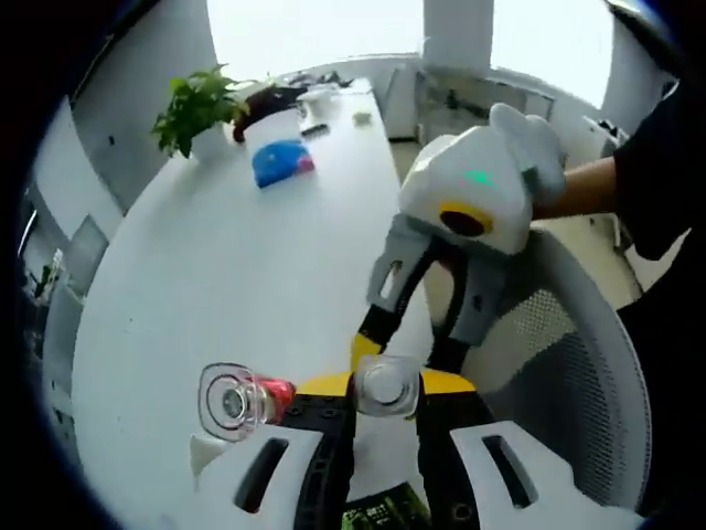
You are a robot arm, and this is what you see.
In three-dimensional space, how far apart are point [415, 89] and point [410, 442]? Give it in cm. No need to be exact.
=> 219 centimetres
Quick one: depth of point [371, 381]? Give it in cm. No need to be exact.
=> 10 centimetres
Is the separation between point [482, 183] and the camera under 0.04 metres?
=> no
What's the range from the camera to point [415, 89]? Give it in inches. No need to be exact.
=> 60 inches
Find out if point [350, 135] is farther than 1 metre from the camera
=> no
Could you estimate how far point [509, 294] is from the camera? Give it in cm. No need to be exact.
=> 18 centimetres
